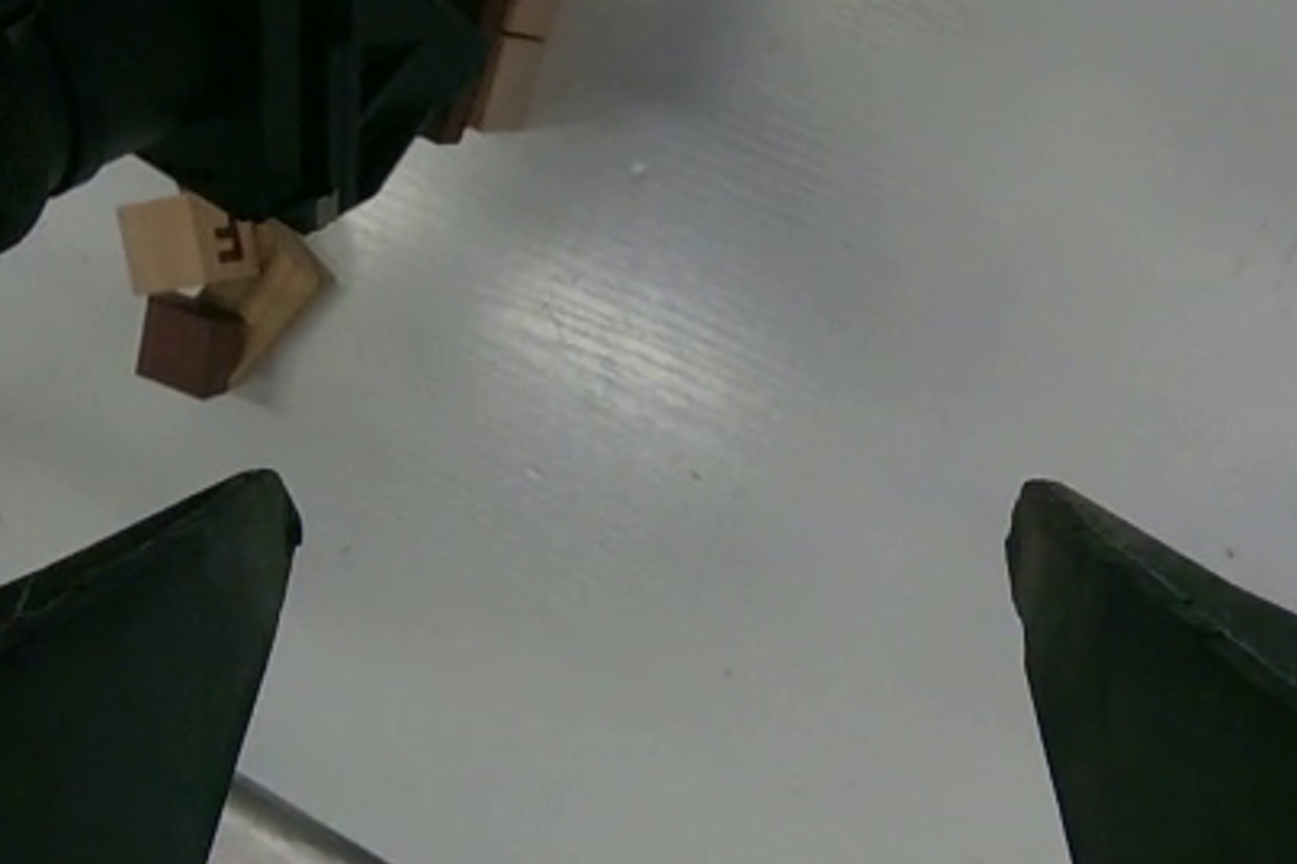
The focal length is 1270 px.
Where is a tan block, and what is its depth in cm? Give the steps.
Position in the image: (184, 242)
Opposite edges: (126, 254), (251, 229)
Span in pixels = √((251 - 126)² + (254 - 229)²) = 127 px
Real span ≈ 4.1 cm
Depth = focal length · real span / span in pixels = 1270 · 4.1 / 127 = 41.0 cm
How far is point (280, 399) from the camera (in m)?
0.457
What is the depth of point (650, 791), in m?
0.438
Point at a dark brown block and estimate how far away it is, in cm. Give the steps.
Position in the image: (191, 351)
Opposite edges: (146, 331), (238, 362)
Span in pixels = √((238 - 146)² + (362 - 331)²) = 97 px
Real span ≈ 3.2 cm
Depth = focal length · real span / span in pixels = 1270 · 3.2 / 97 = 41.9 cm
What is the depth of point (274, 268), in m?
0.432
